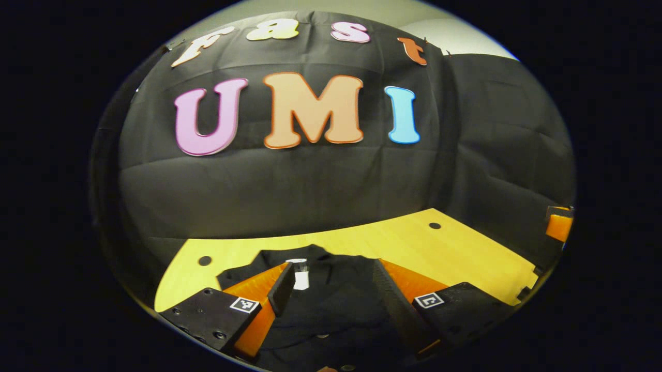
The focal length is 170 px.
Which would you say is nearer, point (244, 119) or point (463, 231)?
point (244, 119)

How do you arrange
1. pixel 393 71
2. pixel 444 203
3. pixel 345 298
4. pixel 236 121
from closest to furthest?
pixel 345 298 < pixel 236 121 < pixel 393 71 < pixel 444 203

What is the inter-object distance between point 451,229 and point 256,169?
80.8cm

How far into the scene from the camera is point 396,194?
0.656 meters

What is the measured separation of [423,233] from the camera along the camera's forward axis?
541mm

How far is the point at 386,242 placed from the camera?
0.514 metres

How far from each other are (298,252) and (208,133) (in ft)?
1.791

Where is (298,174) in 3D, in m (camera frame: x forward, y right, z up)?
(0.546, -0.111, 0.050)

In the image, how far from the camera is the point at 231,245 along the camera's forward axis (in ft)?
1.565

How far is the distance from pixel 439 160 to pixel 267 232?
851mm

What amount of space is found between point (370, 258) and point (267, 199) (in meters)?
0.398

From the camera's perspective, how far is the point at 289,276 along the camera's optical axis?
0.382 feet

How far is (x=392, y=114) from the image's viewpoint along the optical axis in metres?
0.557

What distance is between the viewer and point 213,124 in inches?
16.55

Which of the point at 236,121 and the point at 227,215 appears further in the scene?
the point at 227,215

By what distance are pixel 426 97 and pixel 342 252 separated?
0.830 m

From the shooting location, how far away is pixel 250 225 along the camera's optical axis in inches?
21.03

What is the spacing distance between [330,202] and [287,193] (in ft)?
0.524

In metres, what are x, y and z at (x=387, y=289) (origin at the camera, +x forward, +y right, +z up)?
(0.091, 0.040, -0.082)

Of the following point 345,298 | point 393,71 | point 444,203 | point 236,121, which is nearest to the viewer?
point 345,298

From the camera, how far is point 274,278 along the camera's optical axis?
3.99 inches

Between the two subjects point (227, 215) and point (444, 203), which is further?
point (444, 203)

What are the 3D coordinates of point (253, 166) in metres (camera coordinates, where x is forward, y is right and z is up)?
(0.497, -0.258, 0.082)
